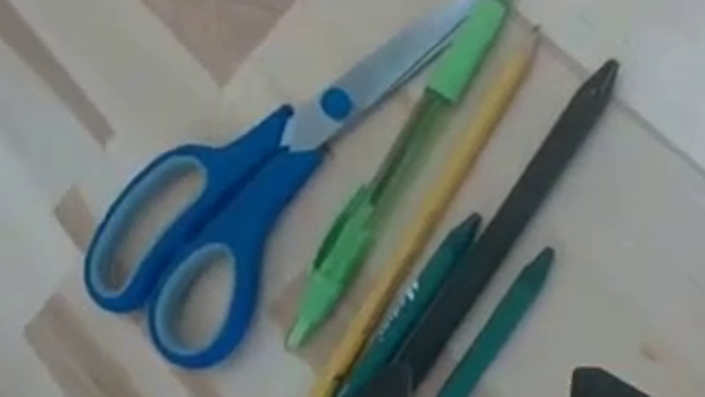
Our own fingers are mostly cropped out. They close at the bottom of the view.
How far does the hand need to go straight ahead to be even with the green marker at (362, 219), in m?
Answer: roughly 0.136 metres
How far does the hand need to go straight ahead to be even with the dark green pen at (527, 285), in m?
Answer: roughly 0.112 metres
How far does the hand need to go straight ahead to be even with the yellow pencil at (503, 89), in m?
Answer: roughly 0.141 metres
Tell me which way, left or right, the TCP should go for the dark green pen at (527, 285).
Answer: right
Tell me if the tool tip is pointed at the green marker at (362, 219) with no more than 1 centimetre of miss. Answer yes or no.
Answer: no
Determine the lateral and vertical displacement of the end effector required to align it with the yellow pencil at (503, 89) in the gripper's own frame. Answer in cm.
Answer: right 1.4 centimetres, up 3.0 centimetres
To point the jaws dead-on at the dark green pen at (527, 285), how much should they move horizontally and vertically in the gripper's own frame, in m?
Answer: right 0.021 metres, down 0.027 metres
